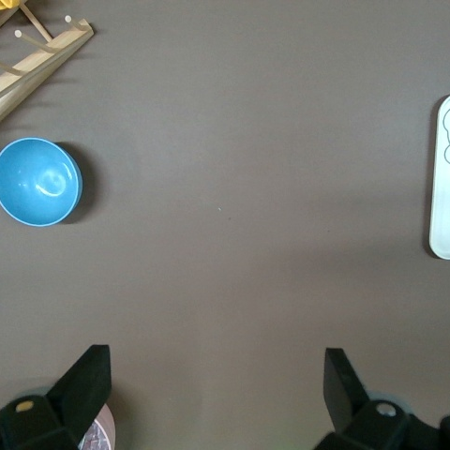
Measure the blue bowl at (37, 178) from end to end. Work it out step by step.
True size: about 13.2 cm
Endpoints: (6, 211), (65, 151)
Size in pixels = sqrt((65 - 6)^2 + (211 - 151)^2) = 84 px
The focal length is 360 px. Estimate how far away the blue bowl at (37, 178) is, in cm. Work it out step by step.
Depth = focal length * true size / size in pixels = 360 * 13.2 / 84 = 56.6 cm
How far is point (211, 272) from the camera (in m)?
0.62
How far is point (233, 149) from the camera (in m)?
0.59
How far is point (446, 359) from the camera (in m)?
0.64
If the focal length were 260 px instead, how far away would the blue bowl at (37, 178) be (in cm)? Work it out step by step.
Depth = focal length * true size / size in pixels = 260 * 13.2 / 84 = 40.9 cm
